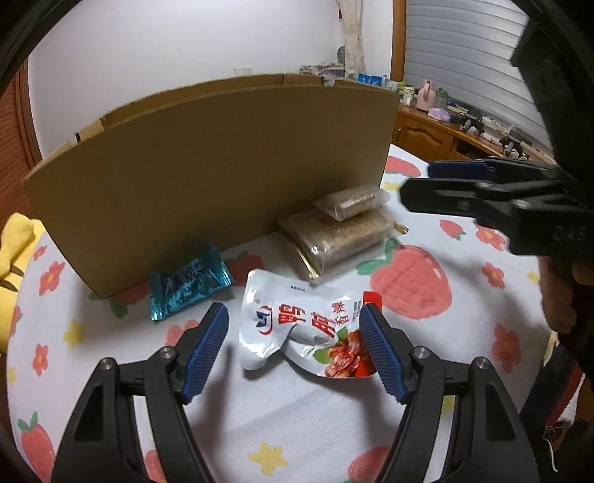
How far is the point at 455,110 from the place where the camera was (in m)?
1.045

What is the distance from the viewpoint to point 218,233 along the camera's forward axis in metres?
0.172

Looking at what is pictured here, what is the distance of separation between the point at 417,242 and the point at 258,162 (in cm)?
16.3

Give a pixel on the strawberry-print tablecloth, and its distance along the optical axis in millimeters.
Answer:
(408,282), 167 millimeters

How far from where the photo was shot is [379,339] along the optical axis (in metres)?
0.085

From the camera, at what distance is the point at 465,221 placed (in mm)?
228

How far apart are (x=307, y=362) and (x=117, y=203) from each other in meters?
0.148

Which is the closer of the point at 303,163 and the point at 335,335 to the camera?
the point at 335,335

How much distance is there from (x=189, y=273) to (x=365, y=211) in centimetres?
15.2

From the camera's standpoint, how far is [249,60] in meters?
1.451

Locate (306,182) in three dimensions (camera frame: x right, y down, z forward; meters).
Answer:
(0.009, -0.053, 0.182)

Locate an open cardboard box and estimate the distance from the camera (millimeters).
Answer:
(207, 178), 135 millimeters

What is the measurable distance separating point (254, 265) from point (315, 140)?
10.7cm

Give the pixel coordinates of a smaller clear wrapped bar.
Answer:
(352, 202)

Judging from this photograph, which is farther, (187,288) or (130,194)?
(187,288)

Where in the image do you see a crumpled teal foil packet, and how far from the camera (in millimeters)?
(190, 286), 148 millimeters

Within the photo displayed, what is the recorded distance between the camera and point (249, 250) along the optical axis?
18.9cm

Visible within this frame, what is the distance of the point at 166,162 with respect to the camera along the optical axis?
4.42 inches

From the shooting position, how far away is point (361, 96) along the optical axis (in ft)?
0.478

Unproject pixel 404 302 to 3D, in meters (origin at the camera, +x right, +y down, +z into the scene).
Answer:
(0.082, 0.042, 0.154)

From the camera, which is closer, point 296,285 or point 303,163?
point 296,285
